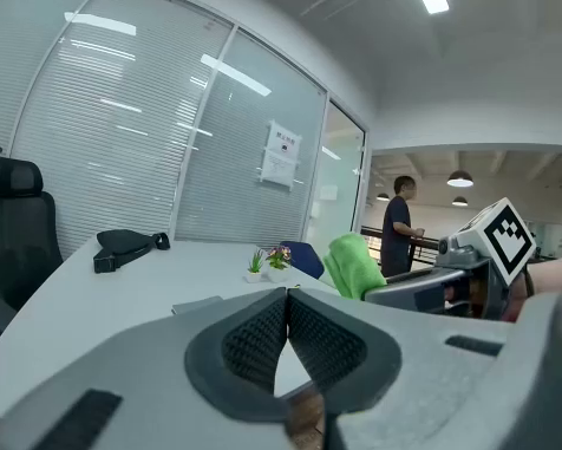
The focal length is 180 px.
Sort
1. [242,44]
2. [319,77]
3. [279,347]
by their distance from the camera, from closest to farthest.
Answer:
[279,347]
[242,44]
[319,77]

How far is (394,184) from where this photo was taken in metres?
1.83

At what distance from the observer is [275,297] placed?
0.10m

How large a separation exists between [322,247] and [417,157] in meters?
2.55

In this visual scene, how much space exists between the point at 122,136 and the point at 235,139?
0.70 meters

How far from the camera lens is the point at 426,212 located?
9.065 feet

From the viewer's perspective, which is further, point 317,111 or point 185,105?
point 317,111

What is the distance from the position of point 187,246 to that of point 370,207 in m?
3.13

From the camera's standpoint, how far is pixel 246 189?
4.070 ft

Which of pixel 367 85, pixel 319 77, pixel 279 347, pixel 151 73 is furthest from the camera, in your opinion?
pixel 367 85

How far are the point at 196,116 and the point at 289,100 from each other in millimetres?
810

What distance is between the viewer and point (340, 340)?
0.07 m

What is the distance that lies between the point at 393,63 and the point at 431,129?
1.33m

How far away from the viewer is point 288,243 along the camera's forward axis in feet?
4.40

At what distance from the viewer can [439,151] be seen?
163.6cm

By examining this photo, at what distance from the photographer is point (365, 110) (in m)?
2.01

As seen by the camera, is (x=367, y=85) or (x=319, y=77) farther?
(x=367, y=85)

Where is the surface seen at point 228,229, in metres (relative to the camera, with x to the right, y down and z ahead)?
(-0.367, 0.037, 1.222)

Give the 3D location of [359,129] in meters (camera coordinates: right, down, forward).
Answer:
(1.089, -1.295, 2.105)

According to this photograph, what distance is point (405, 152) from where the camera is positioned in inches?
78.55

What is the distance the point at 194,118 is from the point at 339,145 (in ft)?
5.37

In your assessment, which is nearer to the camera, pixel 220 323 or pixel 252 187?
pixel 220 323

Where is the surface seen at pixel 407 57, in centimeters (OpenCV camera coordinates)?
(190.9, -241.7, 158.9)
